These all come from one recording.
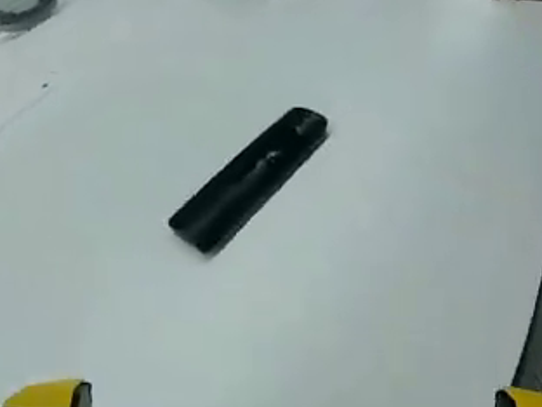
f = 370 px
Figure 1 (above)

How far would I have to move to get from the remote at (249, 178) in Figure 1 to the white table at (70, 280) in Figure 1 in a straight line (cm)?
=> 15 cm
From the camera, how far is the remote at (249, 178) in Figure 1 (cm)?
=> 26 cm
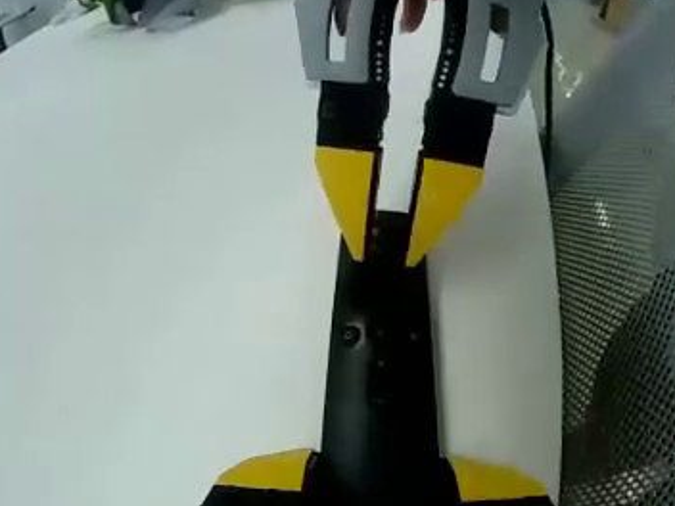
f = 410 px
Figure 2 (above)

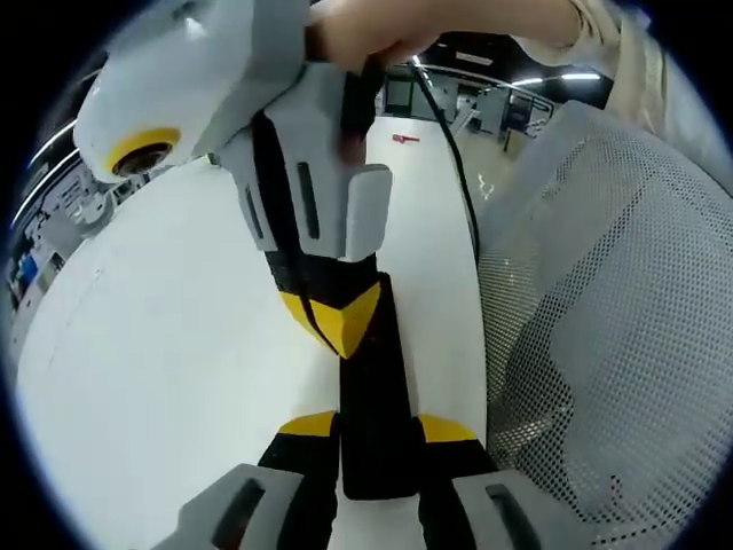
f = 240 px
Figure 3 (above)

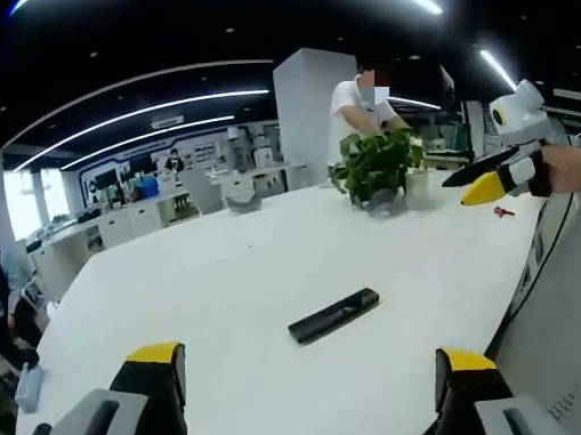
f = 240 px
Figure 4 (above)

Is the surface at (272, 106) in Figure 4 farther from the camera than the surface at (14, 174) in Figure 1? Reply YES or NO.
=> YES
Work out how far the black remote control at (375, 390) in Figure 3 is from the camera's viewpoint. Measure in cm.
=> 12 cm
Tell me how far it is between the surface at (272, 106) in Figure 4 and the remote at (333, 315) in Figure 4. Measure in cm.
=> 508 cm
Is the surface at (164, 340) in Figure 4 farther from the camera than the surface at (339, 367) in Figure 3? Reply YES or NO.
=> YES
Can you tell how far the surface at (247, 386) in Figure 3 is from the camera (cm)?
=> 13 cm
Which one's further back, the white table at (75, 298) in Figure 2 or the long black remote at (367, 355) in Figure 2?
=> the white table
